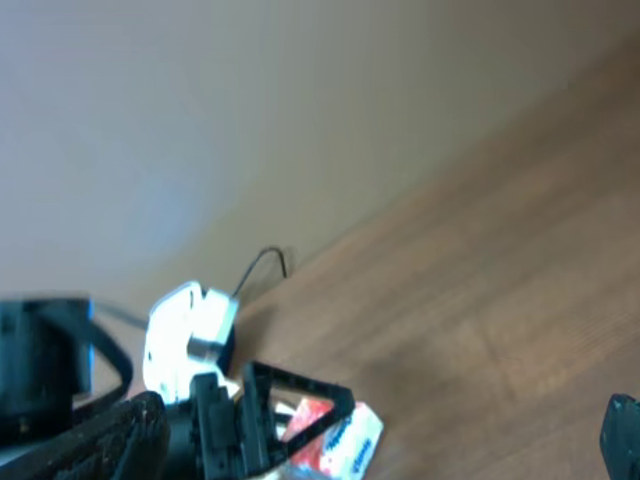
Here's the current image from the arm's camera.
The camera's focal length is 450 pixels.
distance from fingertips to the small red-and-white packet = 238 mm
